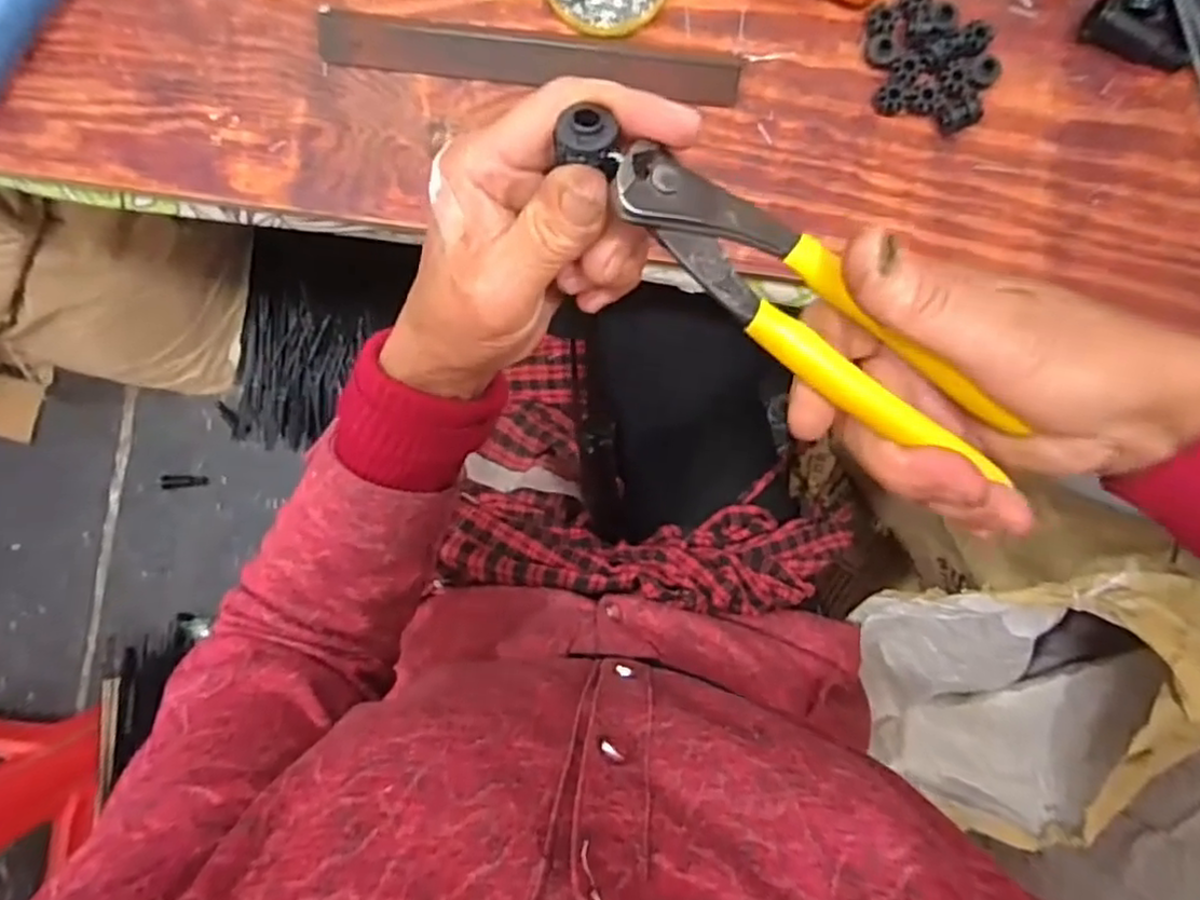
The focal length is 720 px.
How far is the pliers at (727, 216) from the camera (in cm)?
23.3
